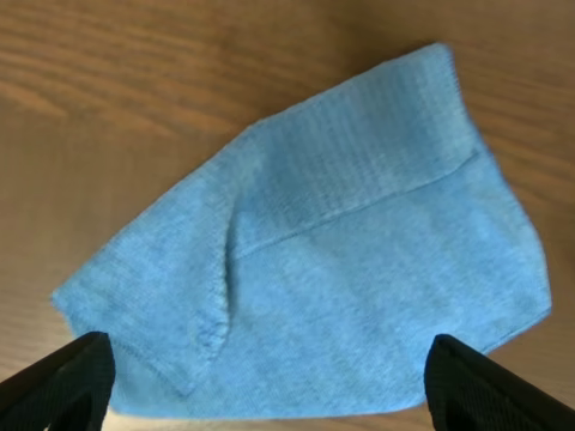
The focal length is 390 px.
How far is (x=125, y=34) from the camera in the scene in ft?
0.85

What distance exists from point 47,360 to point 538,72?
35.8 cm

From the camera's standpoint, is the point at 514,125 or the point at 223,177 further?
the point at 514,125

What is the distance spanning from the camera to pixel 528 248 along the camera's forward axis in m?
0.29

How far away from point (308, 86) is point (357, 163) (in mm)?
64

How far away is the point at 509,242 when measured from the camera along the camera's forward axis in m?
0.29

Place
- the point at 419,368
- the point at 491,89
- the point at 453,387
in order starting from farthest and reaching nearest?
1. the point at 491,89
2. the point at 419,368
3. the point at 453,387

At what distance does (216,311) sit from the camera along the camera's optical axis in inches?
9.78

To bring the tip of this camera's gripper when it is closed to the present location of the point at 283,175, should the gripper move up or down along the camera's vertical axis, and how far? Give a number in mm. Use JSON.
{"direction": "up", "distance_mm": 61}

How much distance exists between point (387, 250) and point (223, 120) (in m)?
0.15

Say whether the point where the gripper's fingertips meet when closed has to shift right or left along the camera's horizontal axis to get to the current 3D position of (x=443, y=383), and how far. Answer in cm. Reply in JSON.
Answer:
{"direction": "right", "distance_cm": 4.1}

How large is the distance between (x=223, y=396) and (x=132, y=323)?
78 mm

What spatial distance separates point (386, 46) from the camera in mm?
287

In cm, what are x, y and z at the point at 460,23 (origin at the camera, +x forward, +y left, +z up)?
(29.6, -12.9, 14.4)

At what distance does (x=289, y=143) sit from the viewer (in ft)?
0.89

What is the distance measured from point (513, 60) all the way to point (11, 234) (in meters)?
0.38

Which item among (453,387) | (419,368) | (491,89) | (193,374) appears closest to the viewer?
(453,387)

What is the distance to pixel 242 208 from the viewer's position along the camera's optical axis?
26.4cm

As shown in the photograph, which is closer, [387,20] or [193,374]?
[193,374]

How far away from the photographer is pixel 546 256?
296 mm

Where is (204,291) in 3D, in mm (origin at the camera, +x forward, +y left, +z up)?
(244, 53, -48)

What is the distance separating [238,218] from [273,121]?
7.2 centimetres

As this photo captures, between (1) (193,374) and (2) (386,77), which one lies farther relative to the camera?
(2) (386,77)

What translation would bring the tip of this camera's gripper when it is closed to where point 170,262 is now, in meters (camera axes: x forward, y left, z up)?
(0.147, 0.068, 0.004)

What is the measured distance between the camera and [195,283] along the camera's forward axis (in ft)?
0.80

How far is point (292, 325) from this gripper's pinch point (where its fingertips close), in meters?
0.17

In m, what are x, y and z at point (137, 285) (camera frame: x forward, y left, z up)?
(0.237, 0.094, -0.044)
